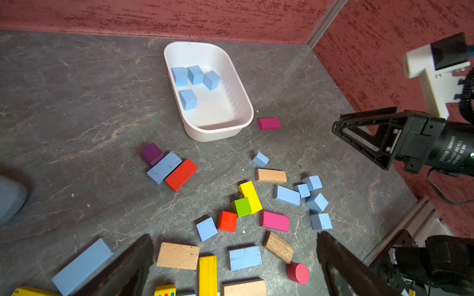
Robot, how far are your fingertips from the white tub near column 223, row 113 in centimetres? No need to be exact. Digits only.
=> 37
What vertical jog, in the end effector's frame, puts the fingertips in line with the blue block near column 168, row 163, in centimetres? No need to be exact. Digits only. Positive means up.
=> -9
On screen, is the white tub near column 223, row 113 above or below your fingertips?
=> above
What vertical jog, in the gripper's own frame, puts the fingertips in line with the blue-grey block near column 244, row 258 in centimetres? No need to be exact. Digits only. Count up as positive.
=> -21
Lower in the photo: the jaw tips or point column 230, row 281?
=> point column 230, row 281
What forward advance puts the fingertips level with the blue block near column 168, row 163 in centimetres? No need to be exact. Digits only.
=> 21
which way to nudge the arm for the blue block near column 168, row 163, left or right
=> left
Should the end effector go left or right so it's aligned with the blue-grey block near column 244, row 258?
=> right
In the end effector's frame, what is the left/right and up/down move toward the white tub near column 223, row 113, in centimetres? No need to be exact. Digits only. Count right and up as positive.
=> [-3, -4]
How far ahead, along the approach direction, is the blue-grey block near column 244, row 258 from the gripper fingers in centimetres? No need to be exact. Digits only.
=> 12
